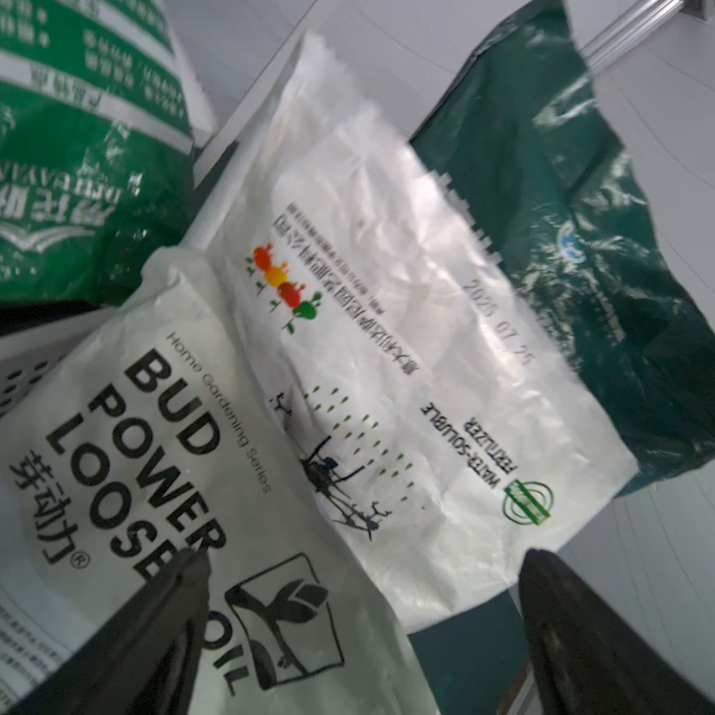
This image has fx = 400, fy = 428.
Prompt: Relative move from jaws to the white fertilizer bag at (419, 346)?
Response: The displacement from the fingertips to the white fertilizer bag at (419, 346) in the end-effector frame is 18 millimetres to the right, 26 millimetres up and 60 millimetres forward.

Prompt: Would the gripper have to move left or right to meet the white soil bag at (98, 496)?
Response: To center on the white soil bag at (98, 496), the arm must translate left.

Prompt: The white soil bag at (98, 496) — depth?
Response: The z-distance from the camera to the white soil bag at (98, 496) is 139 millimetres.

